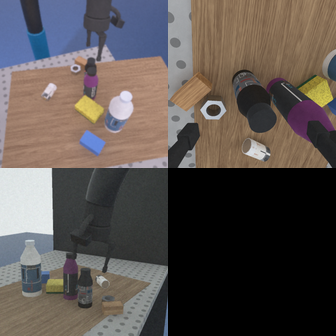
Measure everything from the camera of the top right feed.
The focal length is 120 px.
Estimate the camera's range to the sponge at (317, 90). 24.0 cm
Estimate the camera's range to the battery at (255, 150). 27.0 cm
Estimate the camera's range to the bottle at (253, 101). 13.9 cm
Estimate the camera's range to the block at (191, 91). 19.2 cm
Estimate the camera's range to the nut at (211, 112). 23.2 cm
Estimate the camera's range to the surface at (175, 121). 23.5 cm
